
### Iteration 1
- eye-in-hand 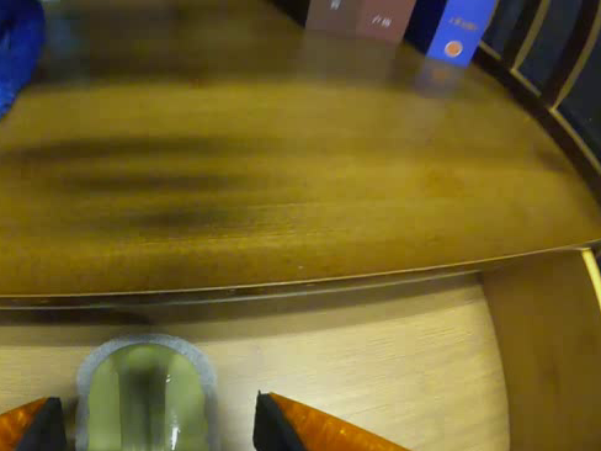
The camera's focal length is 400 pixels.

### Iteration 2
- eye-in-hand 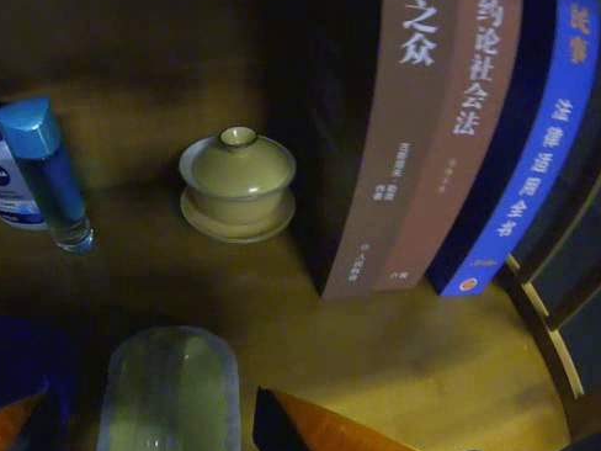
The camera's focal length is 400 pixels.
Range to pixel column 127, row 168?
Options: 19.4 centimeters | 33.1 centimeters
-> 33.1 centimeters
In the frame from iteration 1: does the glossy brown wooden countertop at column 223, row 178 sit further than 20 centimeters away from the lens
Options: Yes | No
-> No
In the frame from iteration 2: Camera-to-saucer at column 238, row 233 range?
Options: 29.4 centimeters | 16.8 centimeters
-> 29.4 centimeters
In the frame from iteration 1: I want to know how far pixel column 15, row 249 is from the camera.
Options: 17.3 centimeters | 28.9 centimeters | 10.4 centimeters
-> 10.4 centimeters
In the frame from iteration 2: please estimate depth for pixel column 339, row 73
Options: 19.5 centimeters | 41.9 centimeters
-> 19.5 centimeters
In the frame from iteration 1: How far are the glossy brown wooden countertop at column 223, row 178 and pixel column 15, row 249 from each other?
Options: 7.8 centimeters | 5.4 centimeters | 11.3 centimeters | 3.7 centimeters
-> 7.8 centimeters
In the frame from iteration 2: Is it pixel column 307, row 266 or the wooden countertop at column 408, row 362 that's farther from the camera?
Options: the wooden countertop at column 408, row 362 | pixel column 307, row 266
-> pixel column 307, row 266
